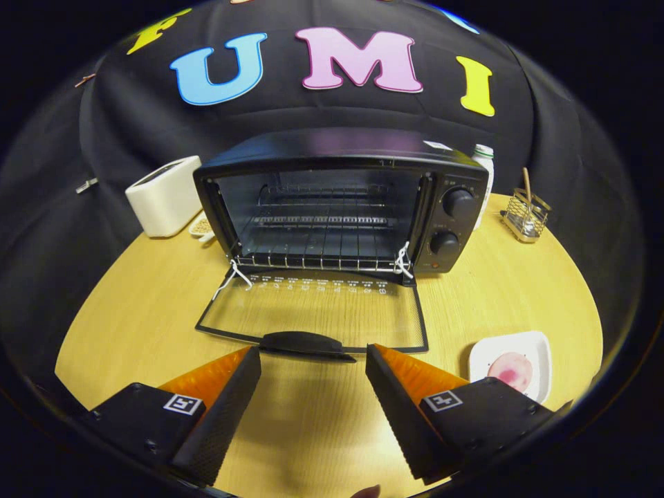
**Question:** depth from camera for the point at (205, 176)
(A) 219 mm
(B) 111 mm
**Answer:** (A)

**Question:** I wonder if the black handle near (303, 342) is further away from the camera than the table near (144, 324).
(A) No
(B) Yes
**Answer:** (A)

**Question:** In the actual world, the black handle near (303, 342) is how far from the white toaster near (165, 197)?
(A) 455 mm
(B) 161 mm
(C) 322 mm
(D) 228 mm
**Answer:** (A)

**Question:** How much distance separates the camera from the white toaster near (165, 197)?
(A) 559 mm
(B) 392 mm
**Answer:** (B)

**Question:** Depth of the point at (321, 235) from the viewer?
(A) 374 mm
(B) 580 mm
**Answer:** (A)

